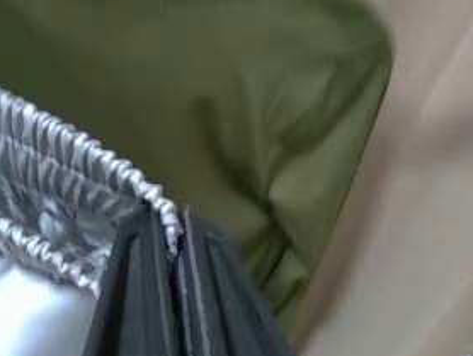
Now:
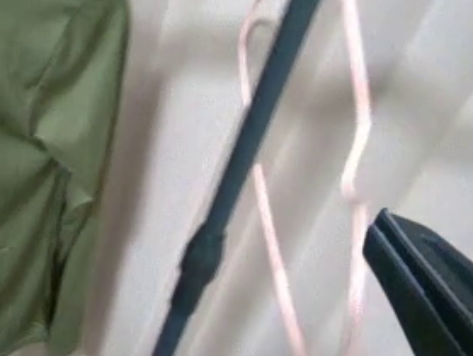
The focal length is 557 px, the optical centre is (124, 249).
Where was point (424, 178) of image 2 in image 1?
out of view
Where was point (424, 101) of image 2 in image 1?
out of view
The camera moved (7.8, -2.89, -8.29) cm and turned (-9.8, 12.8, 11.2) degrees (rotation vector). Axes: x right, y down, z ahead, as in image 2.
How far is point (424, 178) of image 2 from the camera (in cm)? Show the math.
Match in image 1: out of view, so can't triangulate
Depth ~ 62.1 cm
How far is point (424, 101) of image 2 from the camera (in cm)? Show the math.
Match in image 1: out of view, so can't triangulate
Depth ~ 56.2 cm
